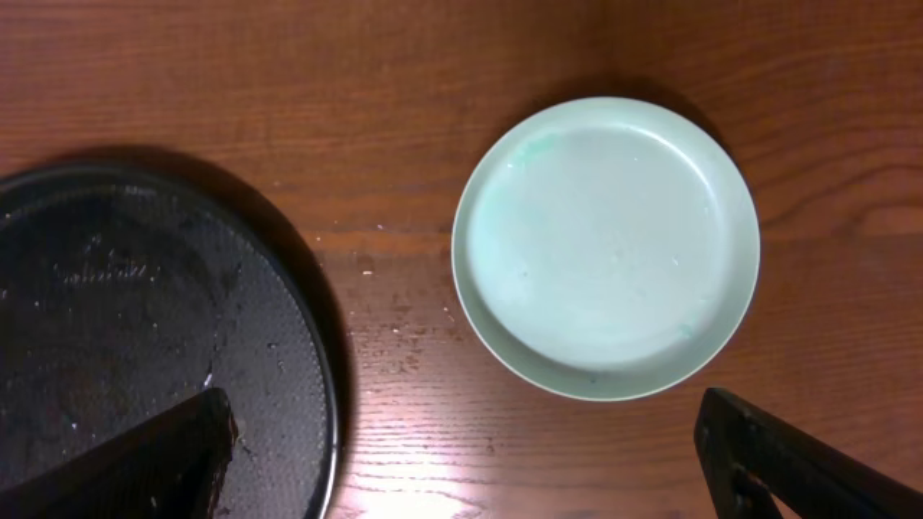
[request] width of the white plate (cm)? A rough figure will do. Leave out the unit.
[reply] 20
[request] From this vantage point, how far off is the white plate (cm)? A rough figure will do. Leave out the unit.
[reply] 32
